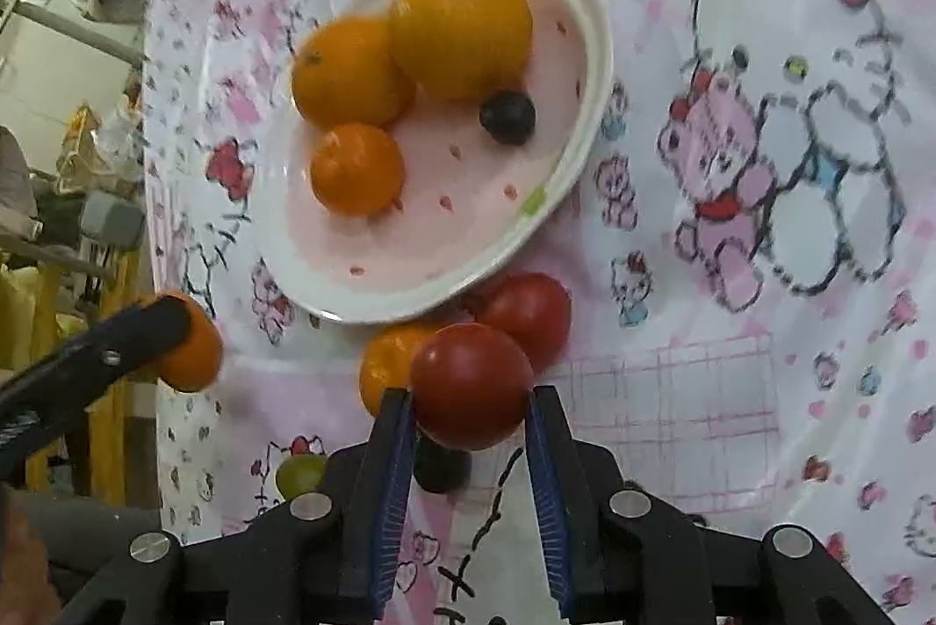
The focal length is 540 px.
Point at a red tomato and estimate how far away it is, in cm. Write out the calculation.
Position in the image: (470, 378)
Endpoints: (453, 447), (484, 325)
Size in pixels = √((484 - 453)² + (447 - 325)²) = 126 px
Real size ≈ 2.9 cm
Depth = focal length × real size / size in pixels = 540 × 2.9 / 126 = 12.4 cm
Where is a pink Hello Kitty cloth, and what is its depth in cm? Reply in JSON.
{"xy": [869, 250], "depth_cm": 12.9}
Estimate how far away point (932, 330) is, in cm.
10.9
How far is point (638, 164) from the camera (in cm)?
18.1
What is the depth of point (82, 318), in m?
1.59
